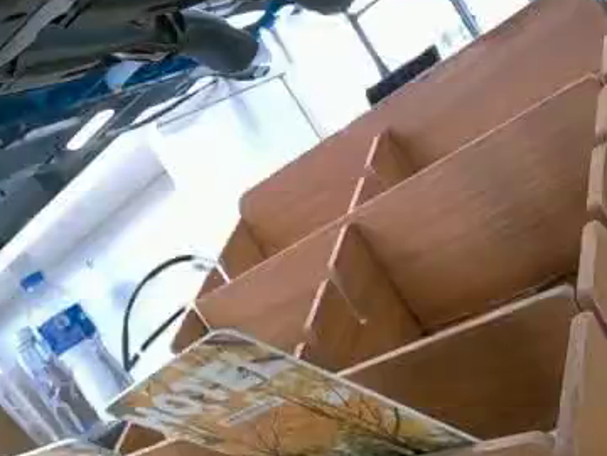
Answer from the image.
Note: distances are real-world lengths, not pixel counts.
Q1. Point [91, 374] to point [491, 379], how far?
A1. About 860mm, straight-line.

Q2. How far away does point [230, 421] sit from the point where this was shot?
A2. It's roughly 152mm from the lens.

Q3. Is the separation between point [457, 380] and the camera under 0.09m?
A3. Nope

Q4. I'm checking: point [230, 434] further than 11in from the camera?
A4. Nope

